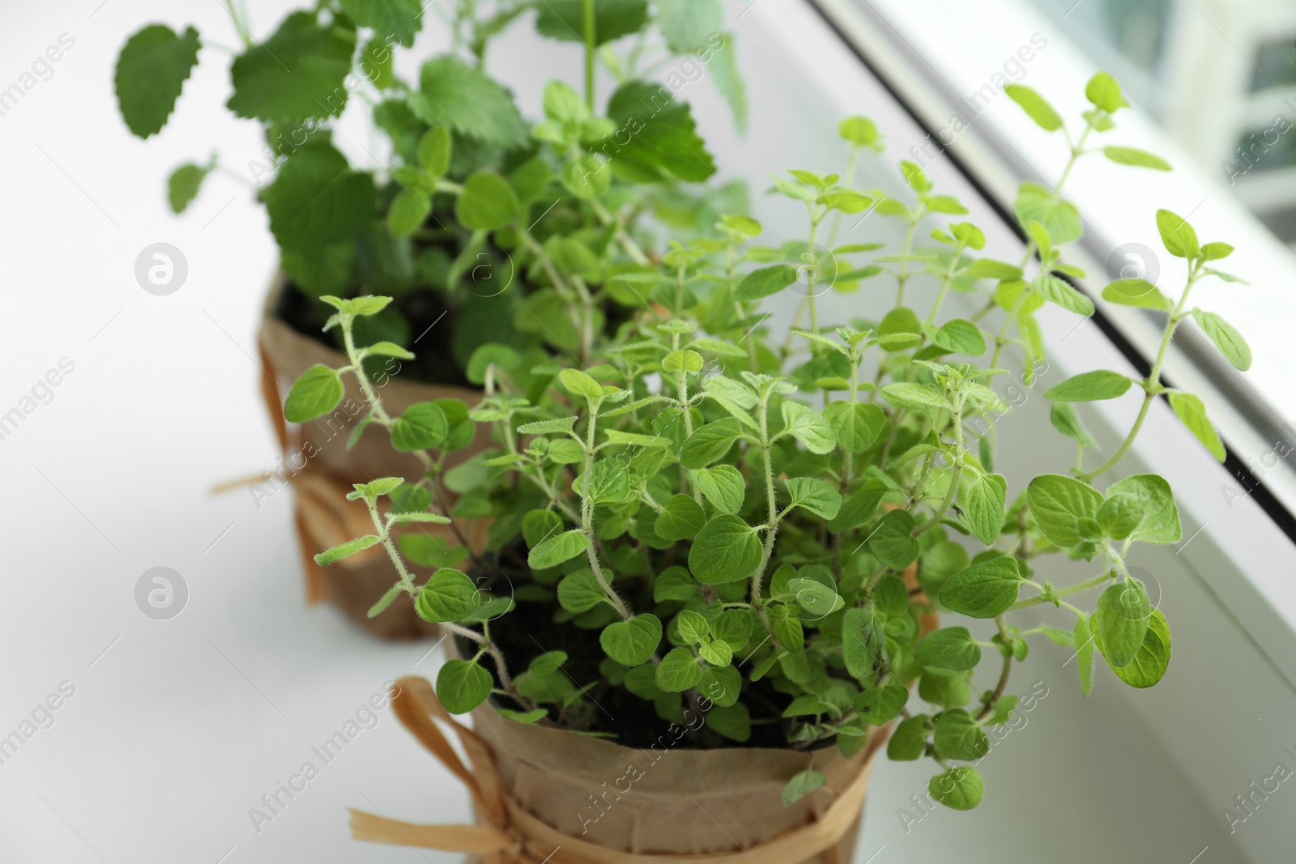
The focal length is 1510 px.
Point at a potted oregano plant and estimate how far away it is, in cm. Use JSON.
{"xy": [774, 533], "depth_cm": 29.8}
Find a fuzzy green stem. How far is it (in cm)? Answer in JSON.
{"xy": [1150, 382], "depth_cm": 31.0}
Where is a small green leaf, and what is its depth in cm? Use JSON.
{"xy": [295, 71], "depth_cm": 39.6}
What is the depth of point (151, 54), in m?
0.412
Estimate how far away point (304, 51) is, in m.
0.403
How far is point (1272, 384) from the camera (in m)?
0.381
